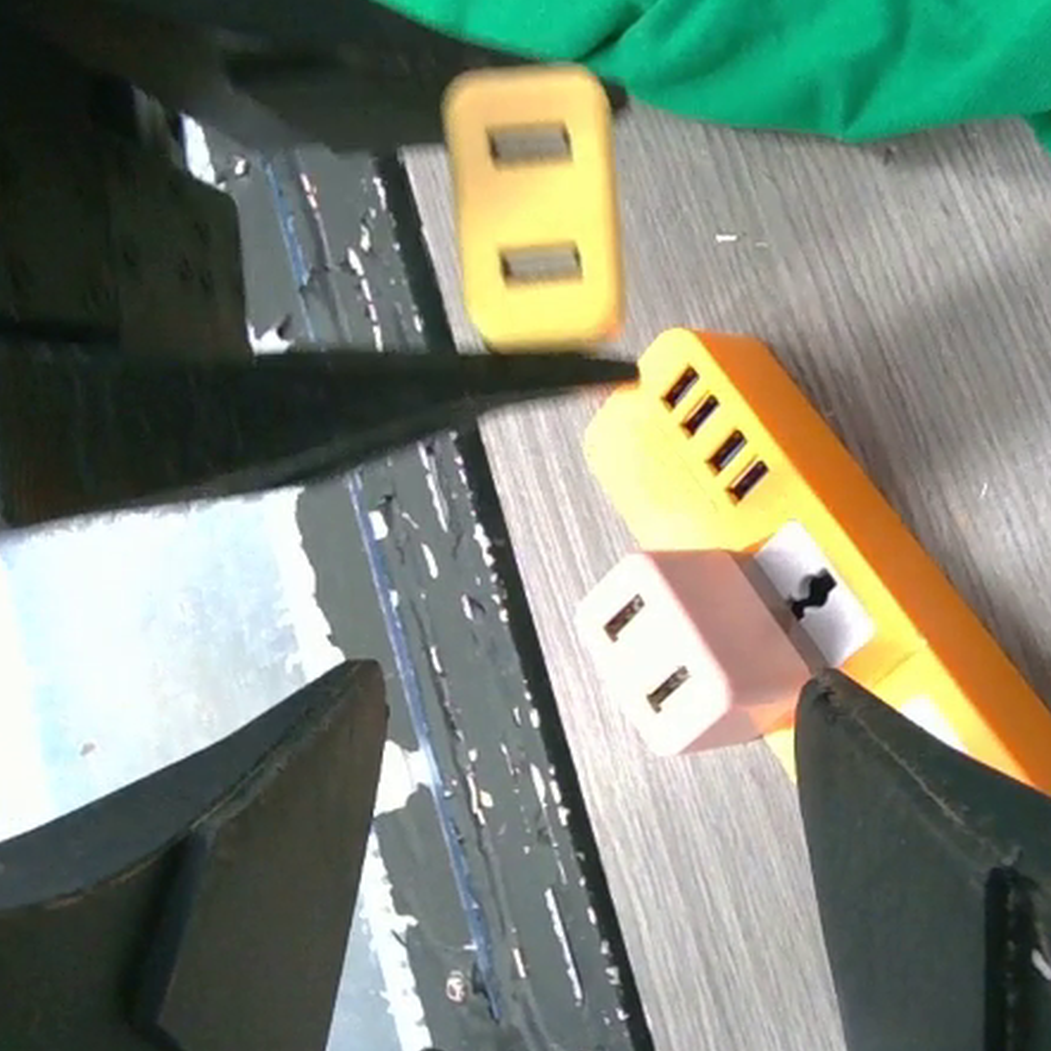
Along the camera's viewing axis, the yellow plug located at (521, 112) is 156 mm out.
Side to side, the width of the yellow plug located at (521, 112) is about 24 mm.
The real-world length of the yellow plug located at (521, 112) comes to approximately 43 mm.
